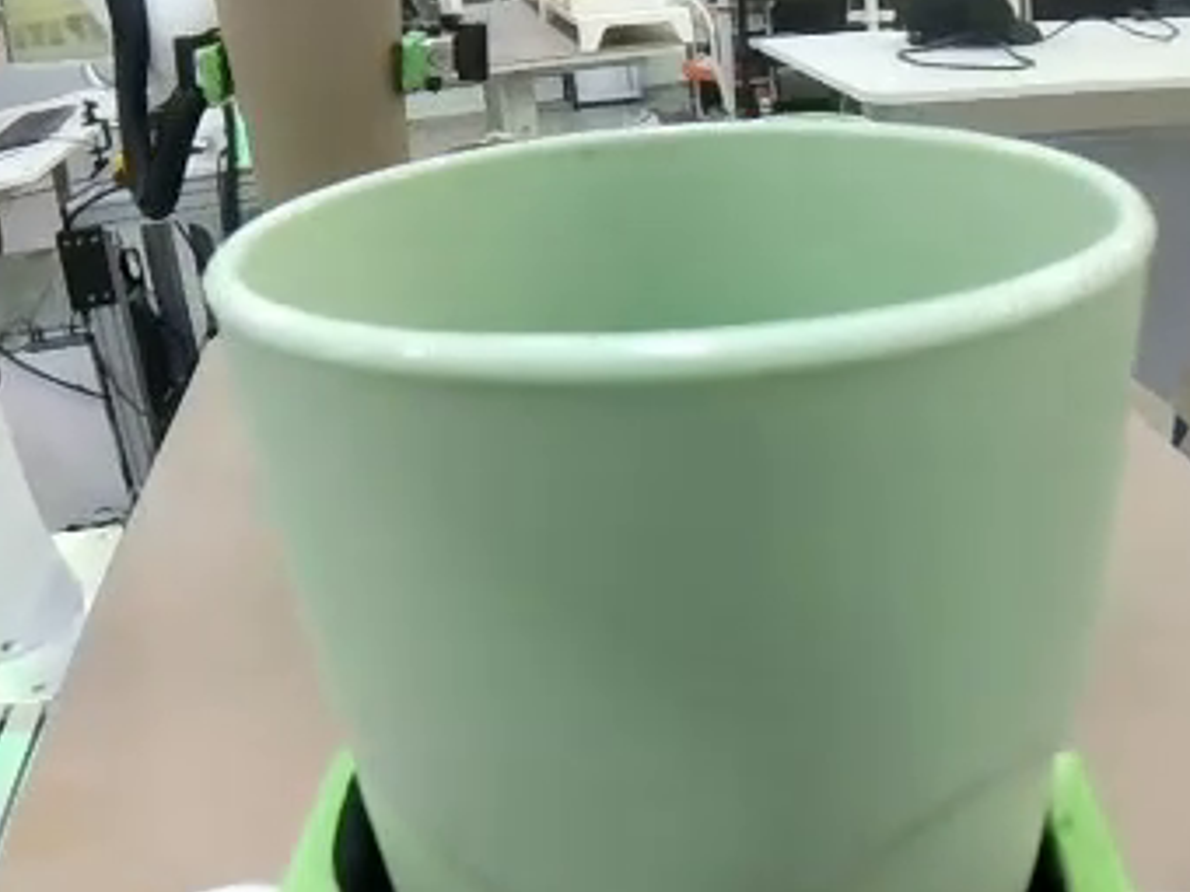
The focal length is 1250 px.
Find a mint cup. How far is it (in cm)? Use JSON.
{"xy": [691, 449], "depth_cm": 6.6}
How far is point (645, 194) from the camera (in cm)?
12.7
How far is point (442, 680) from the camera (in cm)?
7.8
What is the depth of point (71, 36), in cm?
294.2
